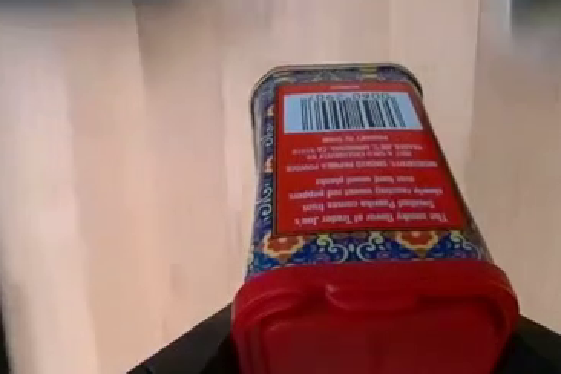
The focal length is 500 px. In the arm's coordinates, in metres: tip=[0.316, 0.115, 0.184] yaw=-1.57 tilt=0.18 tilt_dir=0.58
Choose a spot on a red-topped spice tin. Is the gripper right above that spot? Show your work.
Red-topped spice tin: pixel (371, 295)
Where the gripper would land: (365, 330)
Gap right in the picture ≈ 0.001 m
Gap up in the picture ≈ 0.017 m
Picture right, in the arm's axes = (cos(yaw), sin(yaw)) = (cos(-1.57), sin(-1.57)) = (0.001, -1.000)
Picture up, in the arm's axes = (-sin(yaw), cos(yaw)) = (1.000, 0.001)
Move = gap right · picture right + gap up · picture up = 0.001 · (0.001, -1.000) + 0.017 · (1.000, 0.001) = (0.017, -0.001) m
Goal = tip + move = (0.316, 0.115) + (0.017, -0.001) = (0.333, 0.114) m
Length of the move = √(0.017² + (-0.001)²) = 0.017 m
Lined up (within 0.02 m)? 0.017 < 0.02, so yes
